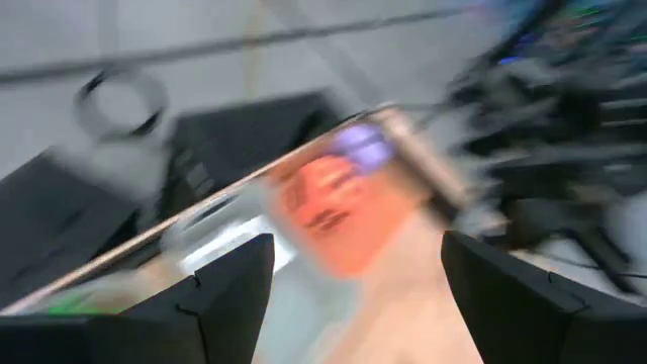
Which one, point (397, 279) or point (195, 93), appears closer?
point (397, 279)

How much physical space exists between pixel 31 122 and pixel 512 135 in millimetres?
1547

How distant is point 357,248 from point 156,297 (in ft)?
1.524

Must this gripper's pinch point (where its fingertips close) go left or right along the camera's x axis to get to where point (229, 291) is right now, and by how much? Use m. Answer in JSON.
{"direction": "left", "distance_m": 0.031}

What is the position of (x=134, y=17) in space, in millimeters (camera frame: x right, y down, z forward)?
(-1034, -907, 1751)

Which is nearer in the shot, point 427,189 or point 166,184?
point 427,189

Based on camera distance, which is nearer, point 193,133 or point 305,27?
point 193,133

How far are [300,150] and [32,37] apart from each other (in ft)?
5.339

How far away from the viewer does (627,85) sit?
309 millimetres

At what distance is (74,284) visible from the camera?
0.303 meters

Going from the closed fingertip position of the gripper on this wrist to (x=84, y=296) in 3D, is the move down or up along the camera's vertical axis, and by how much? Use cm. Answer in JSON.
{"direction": "down", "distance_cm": 7.2}

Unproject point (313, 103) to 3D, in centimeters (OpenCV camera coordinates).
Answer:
(-4.2, -27.9, 112.0)

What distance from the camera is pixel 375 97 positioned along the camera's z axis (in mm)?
2460

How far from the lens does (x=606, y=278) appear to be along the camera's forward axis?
32.64 inches

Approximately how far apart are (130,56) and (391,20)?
108.95 inches

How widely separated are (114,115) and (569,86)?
1550 mm

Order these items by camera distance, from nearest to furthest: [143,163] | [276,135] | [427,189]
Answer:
[427,189] < [276,135] < [143,163]

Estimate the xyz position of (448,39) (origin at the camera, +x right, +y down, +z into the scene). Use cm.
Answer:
(147.4, -175.3, 392.3)

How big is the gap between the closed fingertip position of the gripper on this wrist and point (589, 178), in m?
0.315

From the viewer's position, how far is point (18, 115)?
118.7cm

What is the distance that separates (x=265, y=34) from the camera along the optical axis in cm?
225.6

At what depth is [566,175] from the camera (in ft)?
1.030

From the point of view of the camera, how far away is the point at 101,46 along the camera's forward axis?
153.7cm

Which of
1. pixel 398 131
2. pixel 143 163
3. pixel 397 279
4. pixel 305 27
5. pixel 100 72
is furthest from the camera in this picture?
pixel 305 27

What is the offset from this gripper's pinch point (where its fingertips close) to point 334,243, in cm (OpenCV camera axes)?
(0.2, 6.9, 38.9)

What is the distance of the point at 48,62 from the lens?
53.57 inches

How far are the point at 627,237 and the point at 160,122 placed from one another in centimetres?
169.3
